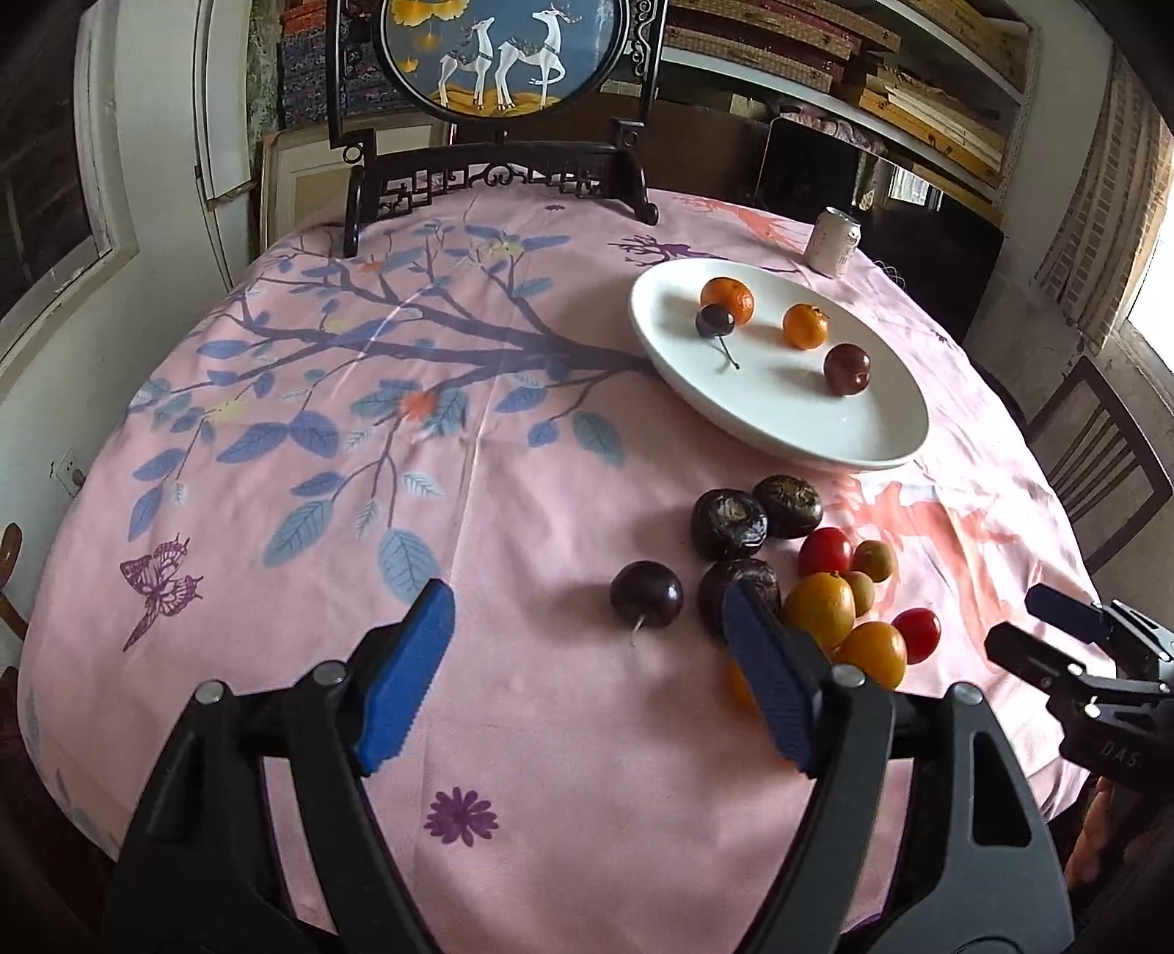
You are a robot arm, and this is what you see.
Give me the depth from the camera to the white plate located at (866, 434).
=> roughly 29.3 centimeters
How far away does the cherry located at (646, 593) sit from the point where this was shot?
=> roughly 17.7 centimeters
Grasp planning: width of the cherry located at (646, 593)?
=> roughly 3.1 centimeters
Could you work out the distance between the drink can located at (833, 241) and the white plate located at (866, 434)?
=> roughly 34.8 centimeters
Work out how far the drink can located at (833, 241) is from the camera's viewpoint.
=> roughly 47.8 centimeters
